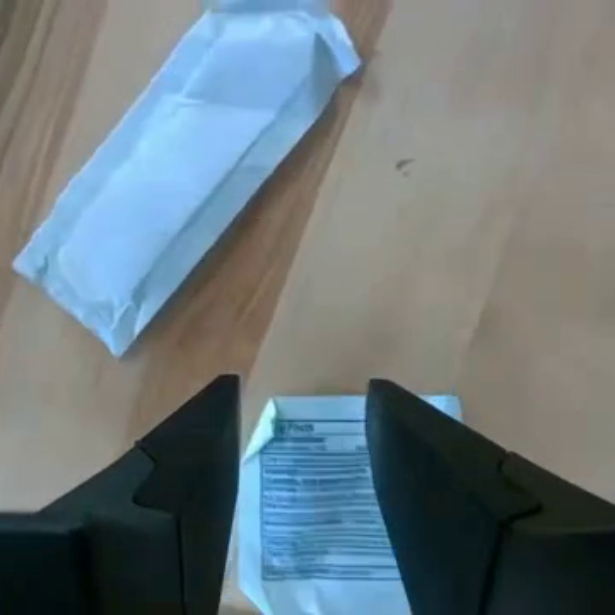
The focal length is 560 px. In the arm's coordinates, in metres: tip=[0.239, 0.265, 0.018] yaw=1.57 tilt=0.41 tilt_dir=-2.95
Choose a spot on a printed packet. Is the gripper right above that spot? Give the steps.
Printed packet: at (310, 446)
Going straight down, the gripper lands at: (314, 401)
Offset right in the image ≈ -0.001 m
Offset up in the image ≈ -0.010 m
Image right, in the arm's axes = (cos(yaw), sin(yaw)) = (cos(1.57), sin(1.57)) = (0.001, 1.000)
Image up, in the arm's axes = (-sin(yaw), cos(yaw)) = (-1.000, 0.001)
Move = offset right × image right + offset up × image up = -0.001 × (0.001, 1.000) + (-0.010) × (-1.000, 0.001) = (0.010, -0.001) m
Goal = tip + move = (0.239, 0.265) + (0.010, -0.001) = (0.249, 0.264) m
Length of the move = √(0.010² + (-0.001)²) = 0.010 m
Lined up (within 0.02 m)? 0.010 < 0.02, so yes
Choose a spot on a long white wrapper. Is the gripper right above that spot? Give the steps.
Long white wrapper: at (183, 171)
Going straight down, the gripper lands at: (314, 401)
Offset right in the image ≈ -0.028 m
Offset up in the image ≈ 0.049 m
Image right, in the arm's axes = (cos(yaw), sin(yaw)) = (cos(1.57), sin(1.57)) = (0.001, 1.000)
Image up, in the arm's axes = (-sin(yaw), cos(yaw)) = (-1.000, 0.001)
Move = offset right × image right + offset up × image up = -0.028 × (0.001, 1.000) + 0.049 × (-1.000, 0.001) = (-0.049, -0.028) m
Goal = tip + move = (0.239, 0.265) + (-0.049, -0.028) = (0.190, 0.237) m
Length of the move = √((-0.049)² + (-0.028)²) = 0.056 m
Lined up (within 0.02 m)? 0.056 ≥ 0.02, so no
